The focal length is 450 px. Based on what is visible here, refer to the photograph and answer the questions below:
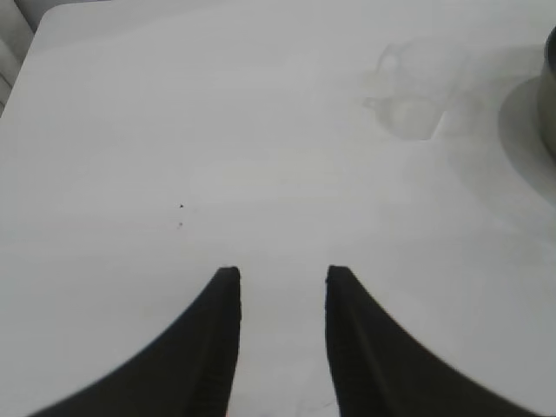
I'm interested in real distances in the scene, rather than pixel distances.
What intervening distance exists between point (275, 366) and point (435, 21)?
390mm

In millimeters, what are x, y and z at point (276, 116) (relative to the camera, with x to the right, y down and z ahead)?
(-6, -73, 410)

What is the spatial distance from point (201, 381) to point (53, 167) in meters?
0.371

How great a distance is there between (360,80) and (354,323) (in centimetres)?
37.4

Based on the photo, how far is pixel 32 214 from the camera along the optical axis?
1.185 feet

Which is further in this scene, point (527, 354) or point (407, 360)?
point (527, 354)

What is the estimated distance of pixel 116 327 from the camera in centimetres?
30.6

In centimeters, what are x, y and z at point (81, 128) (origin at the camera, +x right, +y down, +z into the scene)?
(-18.5, -6.3, 41.2)

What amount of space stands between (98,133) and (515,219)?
356 mm

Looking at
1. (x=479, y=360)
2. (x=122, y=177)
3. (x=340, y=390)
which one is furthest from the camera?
(x=122, y=177)

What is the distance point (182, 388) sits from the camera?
0.067m

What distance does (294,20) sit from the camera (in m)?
0.492

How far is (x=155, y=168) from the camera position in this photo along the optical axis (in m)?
0.382

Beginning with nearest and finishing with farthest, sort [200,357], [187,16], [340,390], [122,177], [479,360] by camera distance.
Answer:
[200,357]
[340,390]
[479,360]
[122,177]
[187,16]

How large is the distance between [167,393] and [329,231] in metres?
0.279

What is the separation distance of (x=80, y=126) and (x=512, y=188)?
0.375 meters

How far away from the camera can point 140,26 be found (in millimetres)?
497

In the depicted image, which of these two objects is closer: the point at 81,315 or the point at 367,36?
the point at 81,315

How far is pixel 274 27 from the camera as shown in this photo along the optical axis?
487mm

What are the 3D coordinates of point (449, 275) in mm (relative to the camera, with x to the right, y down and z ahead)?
(116, 55, 314)

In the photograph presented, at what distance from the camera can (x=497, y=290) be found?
1.007ft

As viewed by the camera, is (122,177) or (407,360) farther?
(122,177)

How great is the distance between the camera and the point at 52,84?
1.469ft
